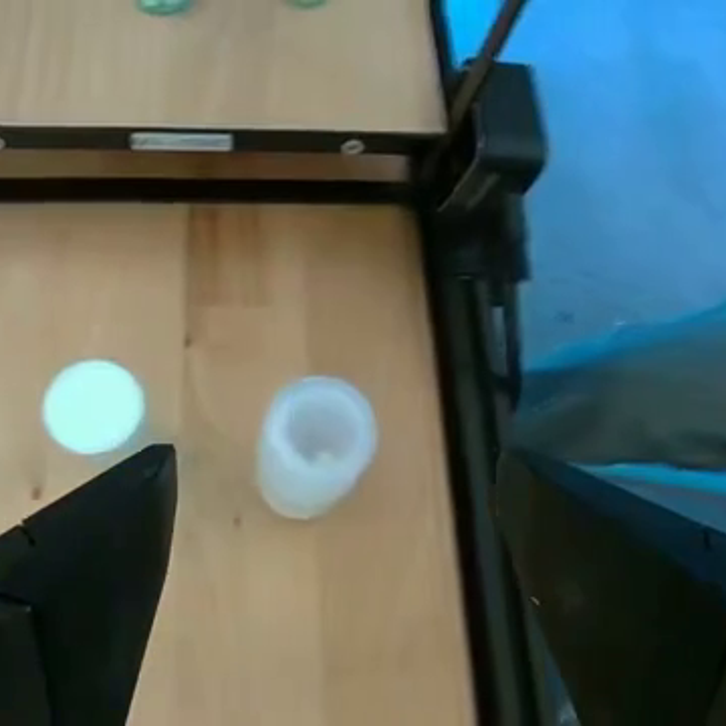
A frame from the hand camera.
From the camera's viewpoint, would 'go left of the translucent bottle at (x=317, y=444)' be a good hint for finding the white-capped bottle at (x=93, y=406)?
yes
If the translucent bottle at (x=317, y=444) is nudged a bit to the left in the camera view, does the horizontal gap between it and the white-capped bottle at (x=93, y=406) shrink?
yes
